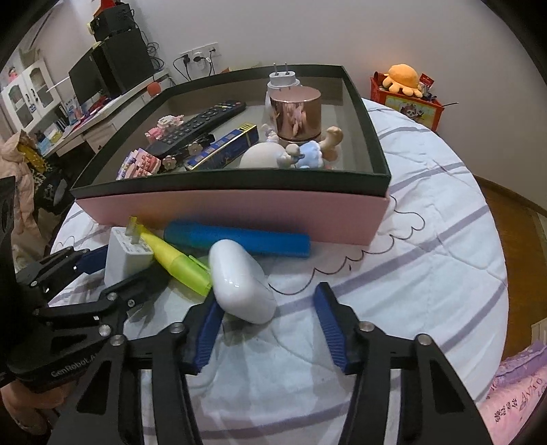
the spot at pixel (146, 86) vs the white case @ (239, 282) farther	the spot at pixel (146, 86)
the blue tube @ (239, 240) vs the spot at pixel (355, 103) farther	the spot at pixel (355, 103)
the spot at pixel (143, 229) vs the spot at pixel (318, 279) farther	the spot at pixel (143, 229)
